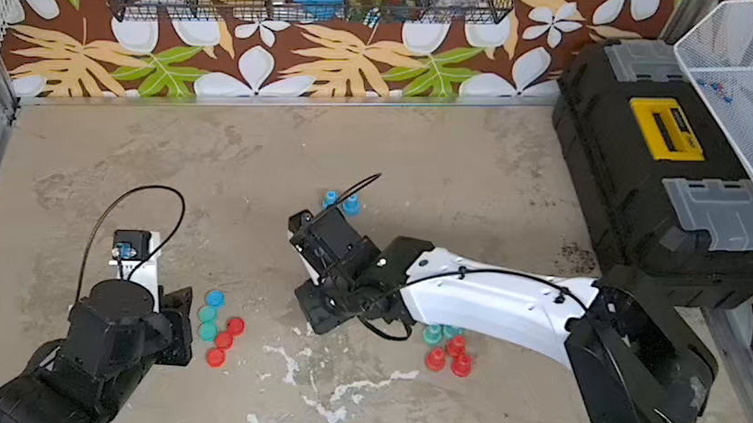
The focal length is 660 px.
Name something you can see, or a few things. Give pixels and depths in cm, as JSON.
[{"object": "black toolbox yellow latch", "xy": [659, 198], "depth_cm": 88.2}]
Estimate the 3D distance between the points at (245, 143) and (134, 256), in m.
0.539
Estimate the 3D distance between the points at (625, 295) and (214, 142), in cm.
78.4
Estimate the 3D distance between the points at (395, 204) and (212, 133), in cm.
35.2
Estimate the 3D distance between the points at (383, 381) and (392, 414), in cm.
4.5
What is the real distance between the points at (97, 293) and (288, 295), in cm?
45.1
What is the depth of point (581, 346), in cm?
48.4
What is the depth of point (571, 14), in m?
1.124
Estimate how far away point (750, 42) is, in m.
0.981
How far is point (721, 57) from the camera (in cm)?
104.5
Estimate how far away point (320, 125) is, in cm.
120.5
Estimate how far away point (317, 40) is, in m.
1.167
